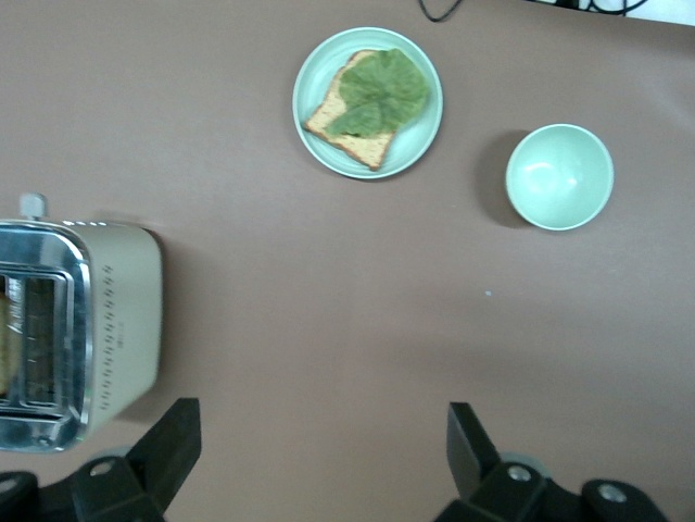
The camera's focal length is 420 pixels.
Please determine how far apart point (39, 237) and point (408, 129) are. Use inches. Leave out the unit.
18.1
How far is point (408, 129) from me, looking through this camera in inches? Leave out the unit.
23.0
Of point (39, 237) and point (345, 222), which is a longer way from the camera?
point (345, 222)
Camera-to-point (65, 48) range in inches? Leave out the unit.
23.3
What is the distance between the camera and point (185, 298) in inches? Leave out the unit.
24.4
